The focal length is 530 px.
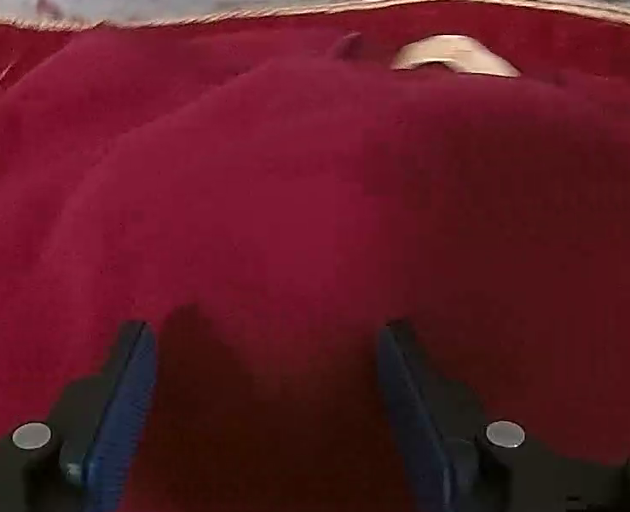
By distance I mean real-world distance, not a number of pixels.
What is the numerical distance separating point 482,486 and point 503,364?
0.131ft

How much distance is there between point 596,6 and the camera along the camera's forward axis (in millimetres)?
190

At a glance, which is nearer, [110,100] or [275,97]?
[275,97]

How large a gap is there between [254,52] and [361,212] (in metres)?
0.098

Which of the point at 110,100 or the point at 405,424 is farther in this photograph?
the point at 110,100

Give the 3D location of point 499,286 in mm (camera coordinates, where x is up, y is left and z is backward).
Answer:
(-7, -41, -111)

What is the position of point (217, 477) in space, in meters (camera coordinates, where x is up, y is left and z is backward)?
(-0.047, 0.019, -0.102)

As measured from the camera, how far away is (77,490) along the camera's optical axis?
0.066 m

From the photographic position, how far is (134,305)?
0.118 meters

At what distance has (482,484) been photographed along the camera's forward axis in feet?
0.233

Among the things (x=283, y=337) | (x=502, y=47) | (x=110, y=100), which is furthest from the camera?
(x=502, y=47)

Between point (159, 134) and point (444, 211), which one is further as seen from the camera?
point (159, 134)

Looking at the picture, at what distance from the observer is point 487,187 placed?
11.8cm

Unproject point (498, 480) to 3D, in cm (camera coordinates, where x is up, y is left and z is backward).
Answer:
(-3.4, -2.8, -7.0)

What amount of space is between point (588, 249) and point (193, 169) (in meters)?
0.100

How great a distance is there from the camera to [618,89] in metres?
0.166

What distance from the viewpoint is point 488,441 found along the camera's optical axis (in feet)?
0.244

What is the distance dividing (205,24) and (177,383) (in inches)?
8.01

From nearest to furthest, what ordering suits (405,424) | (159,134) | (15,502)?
(15,502), (405,424), (159,134)

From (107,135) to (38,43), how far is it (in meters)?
0.169

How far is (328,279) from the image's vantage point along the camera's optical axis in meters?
0.115

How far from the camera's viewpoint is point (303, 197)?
123 millimetres

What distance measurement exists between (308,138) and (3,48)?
9.97 inches
